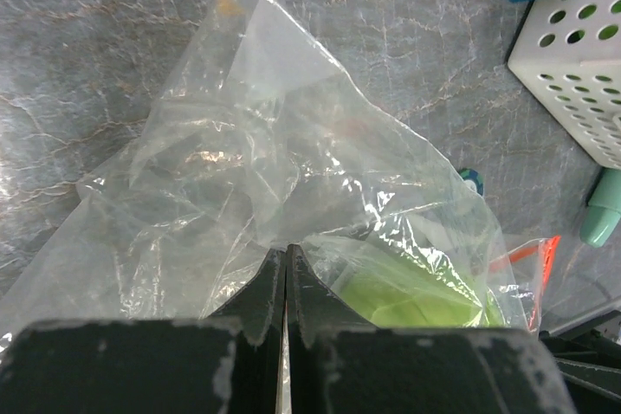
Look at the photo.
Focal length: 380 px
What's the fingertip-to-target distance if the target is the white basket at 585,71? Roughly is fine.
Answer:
The distance from the fingertips to the white basket at 585,71 is 20cm.
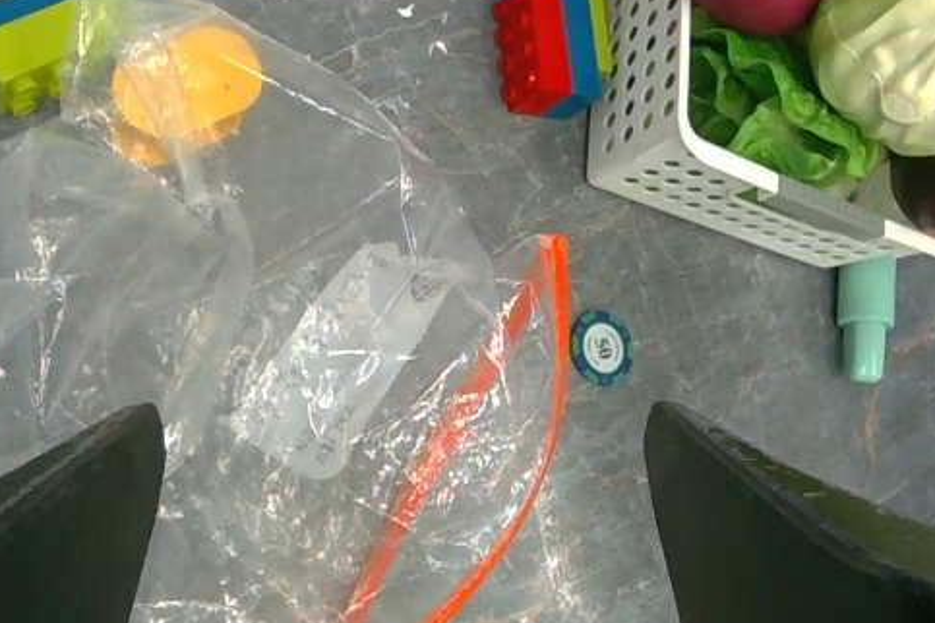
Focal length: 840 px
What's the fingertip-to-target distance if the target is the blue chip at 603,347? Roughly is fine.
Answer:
The distance from the fingertips to the blue chip at 603,347 is 31cm.
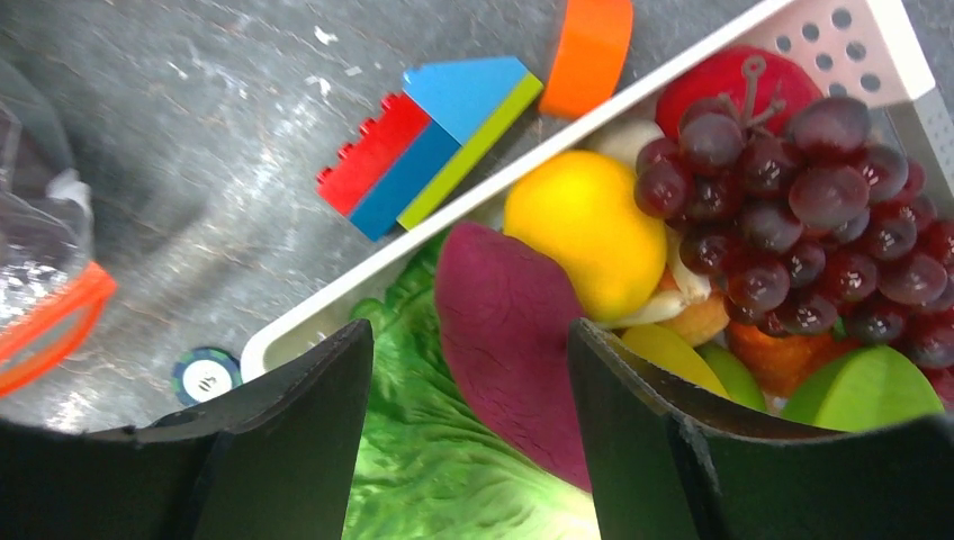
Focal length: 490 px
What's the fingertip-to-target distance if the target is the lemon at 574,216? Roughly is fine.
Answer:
The distance from the fingertips to the lemon at 574,216 is 6cm.
